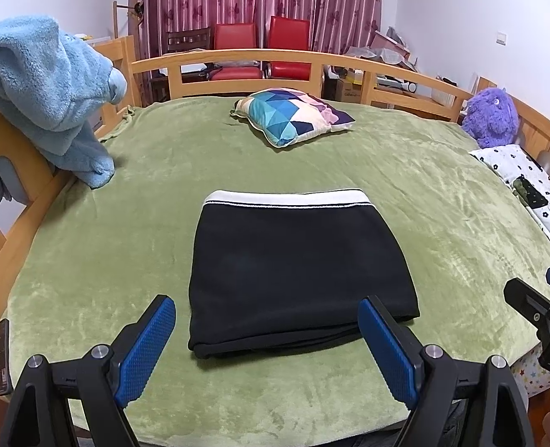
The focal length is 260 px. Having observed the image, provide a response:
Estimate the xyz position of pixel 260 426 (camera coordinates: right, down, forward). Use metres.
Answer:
(-0.015, 0.245, 0.239)

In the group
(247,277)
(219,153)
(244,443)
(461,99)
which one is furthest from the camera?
(461,99)

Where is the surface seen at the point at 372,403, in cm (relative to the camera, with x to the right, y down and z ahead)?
(13.1, 23.6, 26.0)

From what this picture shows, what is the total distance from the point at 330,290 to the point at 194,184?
41.1 cm

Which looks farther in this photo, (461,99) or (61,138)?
(461,99)

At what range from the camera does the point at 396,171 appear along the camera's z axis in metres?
0.708

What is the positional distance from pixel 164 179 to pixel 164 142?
0.786ft

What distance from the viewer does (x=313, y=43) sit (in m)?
1.990

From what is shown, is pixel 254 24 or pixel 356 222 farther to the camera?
pixel 254 24

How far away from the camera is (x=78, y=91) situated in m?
0.373

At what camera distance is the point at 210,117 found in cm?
91.3

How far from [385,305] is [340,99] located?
1920 mm

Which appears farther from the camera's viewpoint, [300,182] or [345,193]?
[300,182]

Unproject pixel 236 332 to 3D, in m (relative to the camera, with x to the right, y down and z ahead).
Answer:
(-0.045, 0.127, 0.281)

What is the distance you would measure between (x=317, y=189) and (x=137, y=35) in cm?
246.9

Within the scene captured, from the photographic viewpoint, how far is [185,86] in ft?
3.320

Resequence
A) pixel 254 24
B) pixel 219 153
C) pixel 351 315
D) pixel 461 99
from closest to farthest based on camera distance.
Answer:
pixel 351 315 < pixel 219 153 < pixel 461 99 < pixel 254 24

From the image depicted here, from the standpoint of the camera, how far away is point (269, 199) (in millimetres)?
455

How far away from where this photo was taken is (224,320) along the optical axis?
0.964 feet

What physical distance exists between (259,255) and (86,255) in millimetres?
349

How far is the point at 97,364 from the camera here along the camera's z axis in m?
0.060

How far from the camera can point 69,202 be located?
0.516 metres

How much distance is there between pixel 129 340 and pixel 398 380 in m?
0.095
